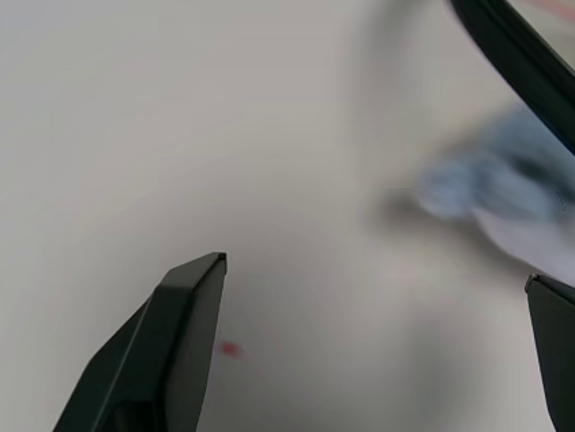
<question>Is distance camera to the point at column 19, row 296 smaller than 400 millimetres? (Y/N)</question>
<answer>Y</answer>
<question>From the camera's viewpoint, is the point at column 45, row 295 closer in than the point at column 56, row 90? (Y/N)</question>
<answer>Y</answer>
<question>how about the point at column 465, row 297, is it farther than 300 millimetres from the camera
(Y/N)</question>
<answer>N</answer>
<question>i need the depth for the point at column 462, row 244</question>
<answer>about 187 millimetres</answer>
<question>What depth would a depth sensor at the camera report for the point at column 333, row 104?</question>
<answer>about 208 millimetres</answer>
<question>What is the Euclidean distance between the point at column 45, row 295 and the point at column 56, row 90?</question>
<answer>about 82 millimetres</answer>
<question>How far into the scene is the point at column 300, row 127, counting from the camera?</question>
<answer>about 205 millimetres</answer>
